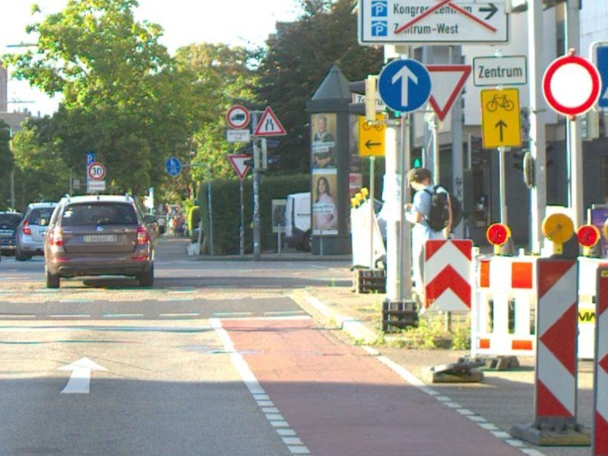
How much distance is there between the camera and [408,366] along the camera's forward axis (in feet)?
85.7

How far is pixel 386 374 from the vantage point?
25104 millimetres

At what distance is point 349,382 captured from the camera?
78.8 feet

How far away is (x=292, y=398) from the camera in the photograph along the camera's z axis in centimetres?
2180

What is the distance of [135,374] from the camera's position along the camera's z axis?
24567 millimetres

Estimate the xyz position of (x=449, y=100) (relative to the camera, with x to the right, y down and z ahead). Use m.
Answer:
(1.58, -1.38, 29.94)

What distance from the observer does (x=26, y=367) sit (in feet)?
84.4

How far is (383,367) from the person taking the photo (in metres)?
26.0

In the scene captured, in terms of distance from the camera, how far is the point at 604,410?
1493 cm

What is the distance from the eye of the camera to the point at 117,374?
80.6 ft
